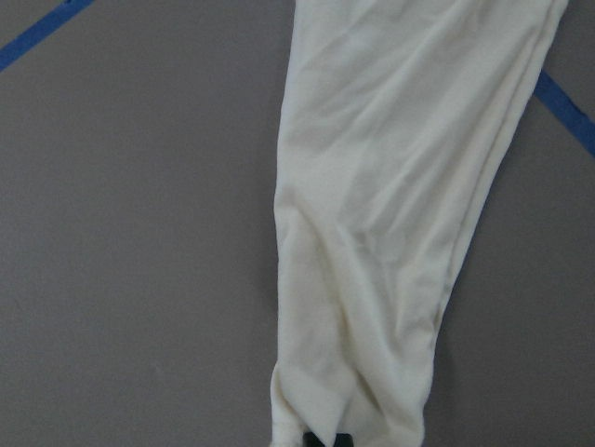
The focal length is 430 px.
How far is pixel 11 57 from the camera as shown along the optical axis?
0.663 feet

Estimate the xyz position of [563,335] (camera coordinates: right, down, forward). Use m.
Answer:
(0.102, 0.042, 0.166)

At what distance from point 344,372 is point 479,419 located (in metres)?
0.056

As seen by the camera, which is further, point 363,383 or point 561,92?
point 561,92

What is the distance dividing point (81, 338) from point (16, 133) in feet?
0.321

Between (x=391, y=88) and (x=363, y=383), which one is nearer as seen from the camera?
(x=363, y=383)

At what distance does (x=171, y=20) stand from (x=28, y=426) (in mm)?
185

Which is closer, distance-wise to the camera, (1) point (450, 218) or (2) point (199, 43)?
(1) point (450, 218)

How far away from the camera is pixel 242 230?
181mm

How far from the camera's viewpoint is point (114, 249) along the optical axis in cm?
18.4

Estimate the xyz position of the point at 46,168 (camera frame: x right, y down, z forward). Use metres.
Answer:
(-0.112, -0.026, 0.192)

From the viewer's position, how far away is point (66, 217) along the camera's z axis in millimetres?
188

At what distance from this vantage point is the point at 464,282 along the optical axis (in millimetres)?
171

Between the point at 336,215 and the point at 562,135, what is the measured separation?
100mm

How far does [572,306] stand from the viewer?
16.7cm

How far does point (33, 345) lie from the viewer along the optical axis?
18.1 centimetres

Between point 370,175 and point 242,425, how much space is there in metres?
0.111

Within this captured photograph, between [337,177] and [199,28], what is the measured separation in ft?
0.313

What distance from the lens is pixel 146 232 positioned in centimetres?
18.4

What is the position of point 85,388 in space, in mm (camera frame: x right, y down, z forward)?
(-87, 67, 177)

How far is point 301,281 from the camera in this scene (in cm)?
16.4
